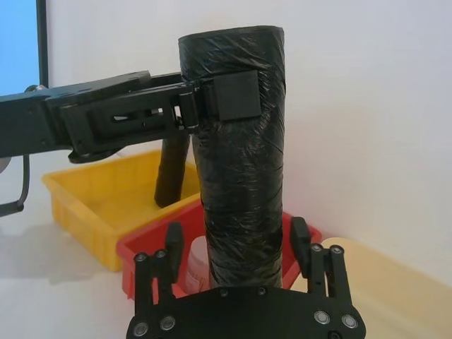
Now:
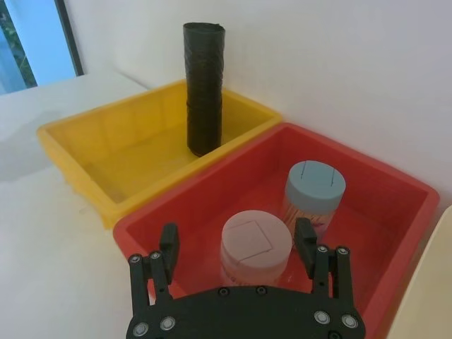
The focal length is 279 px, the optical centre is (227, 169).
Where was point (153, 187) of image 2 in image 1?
[141, 220]
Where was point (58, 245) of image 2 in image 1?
[51, 267]
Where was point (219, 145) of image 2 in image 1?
[179, 200]
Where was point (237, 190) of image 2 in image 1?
[194, 231]
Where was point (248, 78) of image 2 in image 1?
hidden
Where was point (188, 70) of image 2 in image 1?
[165, 144]
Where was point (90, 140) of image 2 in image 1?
[78, 188]
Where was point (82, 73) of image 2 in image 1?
hidden
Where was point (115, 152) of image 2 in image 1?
[94, 200]
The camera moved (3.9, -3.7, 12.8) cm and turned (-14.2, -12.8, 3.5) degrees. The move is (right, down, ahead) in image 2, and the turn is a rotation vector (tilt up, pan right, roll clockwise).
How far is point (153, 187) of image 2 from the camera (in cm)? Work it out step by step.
Match in image 1: (141, 220)
Lens distortion: small
With the camera's turn undone = (141, 220) rotated by (14.2, 12.8, -3.5) degrees = (208, 152)
Disparity in x = 208 - 153 = 55 px
Pixels from centre = 208 - 227 = -19 px
Depth = (focal length * move right - pixels from centre * move ahead) / disparity = (279 * 3.9 - (-19) * 12.8) / 55 = (1088.1 - (-243.2)) / 55 = 1331.3 / 55 = 24.2 cm
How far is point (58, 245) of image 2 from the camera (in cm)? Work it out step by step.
Match in image 1: (51, 267)
Lens distortion: small
With the camera's turn undone = (51, 267) rotated by (14.2, 12.8, -3.5) degrees = (138, 195)
Disparity in x = 138 - 58 = 80 px
Pixels from centre = 138 - 227 = -89 px
Depth = (focal length * move right - pixels from centre * move ahead) / disparity = (279 * 3.9 - (-89) * 12.8) / 80 = (1088.1 - (-1139.2)) / 80 = 2227.3 / 80 = 27.8 cm
